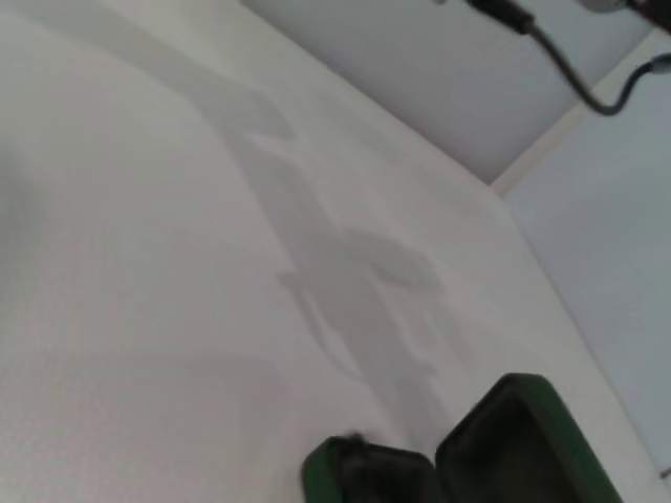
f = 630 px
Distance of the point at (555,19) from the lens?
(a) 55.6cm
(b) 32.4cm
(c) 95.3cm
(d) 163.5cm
a
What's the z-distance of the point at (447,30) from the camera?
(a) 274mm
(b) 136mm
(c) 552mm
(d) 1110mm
c
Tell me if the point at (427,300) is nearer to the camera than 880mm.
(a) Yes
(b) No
a
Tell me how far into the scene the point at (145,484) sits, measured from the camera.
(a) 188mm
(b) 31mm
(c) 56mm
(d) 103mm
a
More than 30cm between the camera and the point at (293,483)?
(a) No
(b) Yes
a
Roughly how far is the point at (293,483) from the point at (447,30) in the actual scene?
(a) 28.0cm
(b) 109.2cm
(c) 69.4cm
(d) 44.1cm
d
